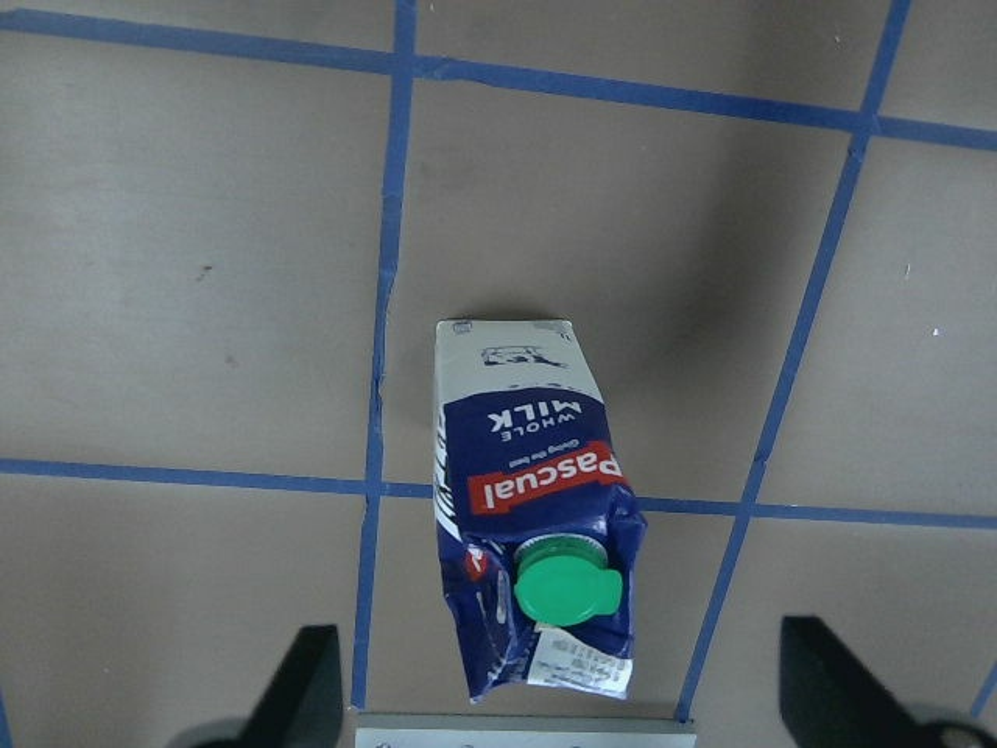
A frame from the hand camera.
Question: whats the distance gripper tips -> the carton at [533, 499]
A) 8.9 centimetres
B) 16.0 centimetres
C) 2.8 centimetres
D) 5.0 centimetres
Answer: A

